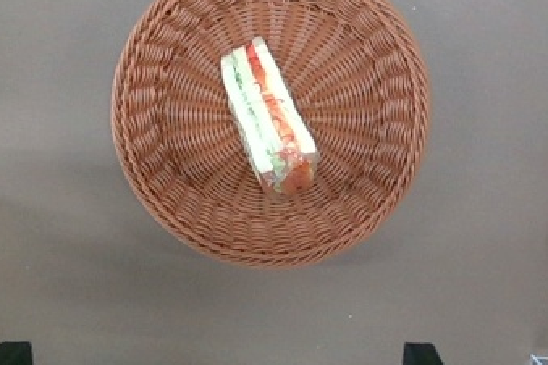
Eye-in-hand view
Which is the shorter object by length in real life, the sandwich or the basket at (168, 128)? sandwich
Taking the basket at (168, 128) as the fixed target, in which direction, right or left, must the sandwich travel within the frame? left
